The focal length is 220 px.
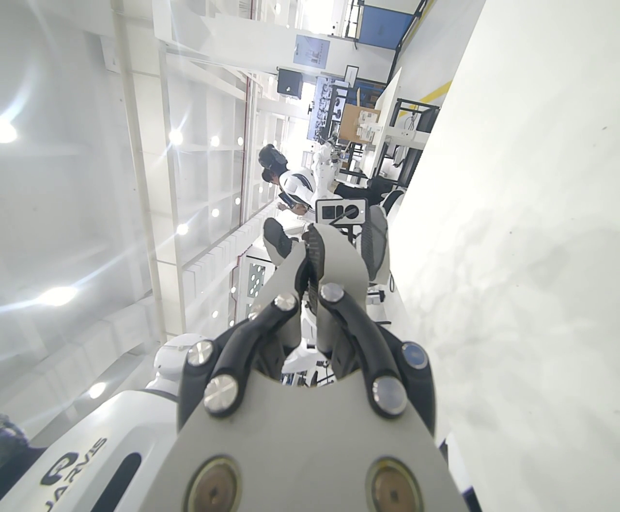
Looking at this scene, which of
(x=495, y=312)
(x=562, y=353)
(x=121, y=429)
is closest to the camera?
(x=562, y=353)

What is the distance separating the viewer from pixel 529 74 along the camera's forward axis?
0.730ft

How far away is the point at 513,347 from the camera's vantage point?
18.6 cm

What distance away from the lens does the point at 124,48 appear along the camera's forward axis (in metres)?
2.418

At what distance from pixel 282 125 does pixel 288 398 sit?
17.985 feet

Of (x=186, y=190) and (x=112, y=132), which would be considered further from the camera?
(x=186, y=190)

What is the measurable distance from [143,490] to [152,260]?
397.9cm

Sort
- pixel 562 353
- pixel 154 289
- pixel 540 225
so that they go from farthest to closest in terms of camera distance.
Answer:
pixel 154 289 > pixel 540 225 > pixel 562 353

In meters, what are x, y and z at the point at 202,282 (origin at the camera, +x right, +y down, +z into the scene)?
(-2.405, 0.827, 4.225)

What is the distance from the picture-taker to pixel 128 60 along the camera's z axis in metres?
2.476

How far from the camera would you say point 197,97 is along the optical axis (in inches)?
133.53

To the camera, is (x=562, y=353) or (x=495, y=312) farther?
(x=495, y=312)

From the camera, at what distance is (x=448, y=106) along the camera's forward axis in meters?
0.389

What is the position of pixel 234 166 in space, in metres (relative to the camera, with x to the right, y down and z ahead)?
(-1.955, -1.592, 4.648)

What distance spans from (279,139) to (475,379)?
5380 mm

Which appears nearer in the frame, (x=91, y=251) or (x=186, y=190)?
(x=91, y=251)

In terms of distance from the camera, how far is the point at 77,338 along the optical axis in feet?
9.110

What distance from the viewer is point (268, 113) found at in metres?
4.722

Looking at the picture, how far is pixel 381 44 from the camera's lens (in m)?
3.681

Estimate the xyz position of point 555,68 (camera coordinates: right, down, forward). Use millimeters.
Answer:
(208, -155, 194)

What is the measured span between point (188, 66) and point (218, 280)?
3652 millimetres

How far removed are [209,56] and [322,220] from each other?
4.226 meters

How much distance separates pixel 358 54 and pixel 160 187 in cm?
380.8
